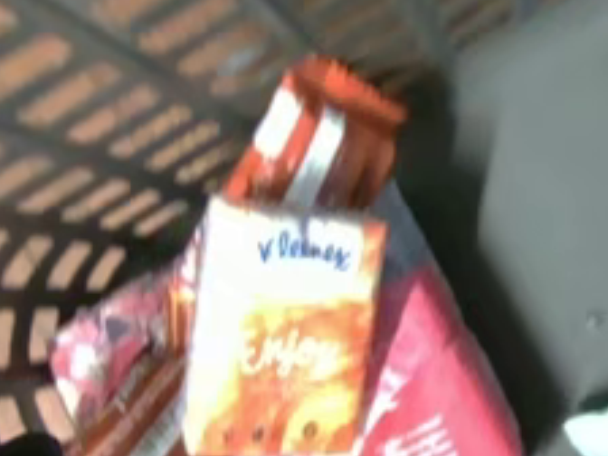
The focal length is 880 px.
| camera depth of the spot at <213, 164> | 33cm |
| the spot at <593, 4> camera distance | 33cm |
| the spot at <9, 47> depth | 20cm |
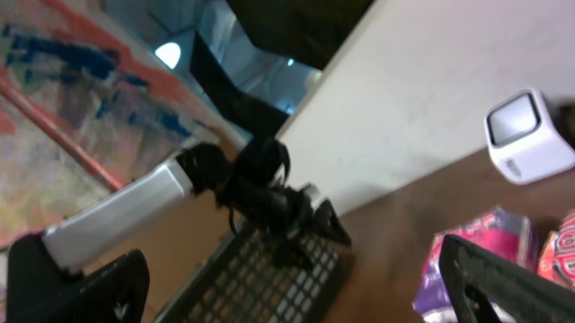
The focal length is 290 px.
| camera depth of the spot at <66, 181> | 91cm |
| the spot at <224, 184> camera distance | 42cm |
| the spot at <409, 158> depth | 73cm |
